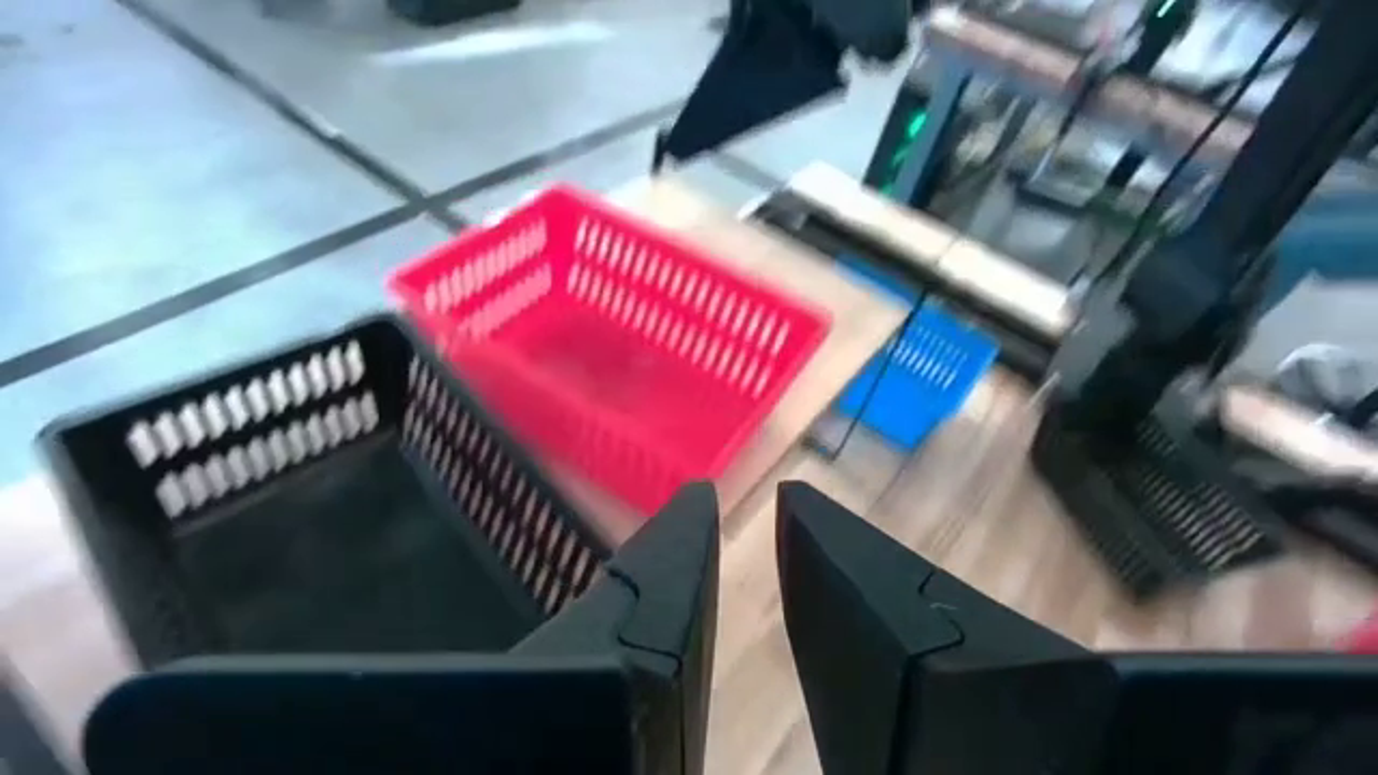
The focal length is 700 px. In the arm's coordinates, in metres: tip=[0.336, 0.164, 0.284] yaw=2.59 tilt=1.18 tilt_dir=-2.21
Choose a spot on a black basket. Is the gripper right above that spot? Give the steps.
Black basket: pixel (283, 517)
Where the gripper would land: below the image
Error right in the image ≈ -0.137 m
Error up in the image ≈ 0.091 m
Image right, in the arm's axes = (cos(yaw), sin(yaw)) = (cos(2.59), sin(2.59)) = (-0.852, 0.524)
Image up, in the arm's axes = (-sin(yaw), cos(yaw)) = (-0.524, -0.852)
Move = error right × image right + error up × image up = -0.137 × (-0.852, 0.524) + 0.091 × (-0.524, -0.852) = (0.069, -0.149) m
Target = tip + move = (0.336, 0.164) + (0.069, -0.149) = (0.405, 0.015) m
Distance to move = √(0.069² + (-0.149)²) = 0.164 m
Lined up (within 0.02 m)? 0.164 ≥ 0.02, so no
